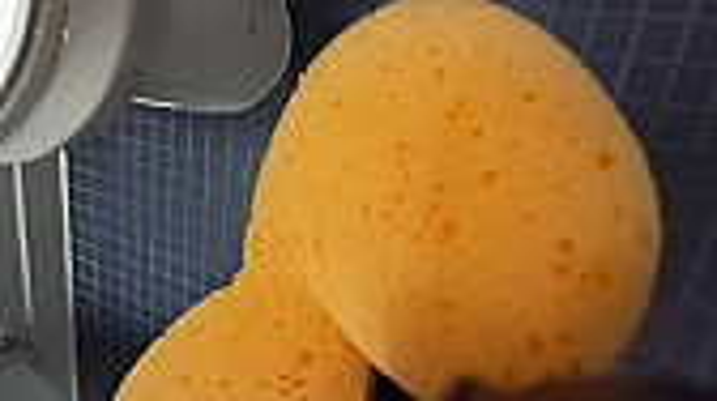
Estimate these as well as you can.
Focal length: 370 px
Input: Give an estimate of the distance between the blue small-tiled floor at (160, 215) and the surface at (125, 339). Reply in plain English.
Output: The distance of the blue small-tiled floor at (160, 215) from the surface at (125, 339) is about 0.414m.
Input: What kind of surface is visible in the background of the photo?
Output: Blue surface of small tiles
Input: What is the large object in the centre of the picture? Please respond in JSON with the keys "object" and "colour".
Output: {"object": "sponge", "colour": "orange"}
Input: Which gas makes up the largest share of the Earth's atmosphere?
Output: Nitrogen
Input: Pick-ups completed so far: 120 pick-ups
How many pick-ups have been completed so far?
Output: 120 pick-ups
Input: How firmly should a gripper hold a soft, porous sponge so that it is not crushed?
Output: Gently, with light pressure
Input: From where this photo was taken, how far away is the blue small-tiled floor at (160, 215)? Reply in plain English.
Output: The estimated depth of the blue small-tiled floor at (160, 215) from the camera is 0.876m.
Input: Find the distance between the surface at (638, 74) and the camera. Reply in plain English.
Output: The surface at (638, 74) appears at a camera distance of 0.480m.
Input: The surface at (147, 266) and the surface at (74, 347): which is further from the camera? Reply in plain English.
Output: From the camera's viewpoint, the farther of the surface at (147, 266) and the surface at (74, 347) is the surface at (74, 347).
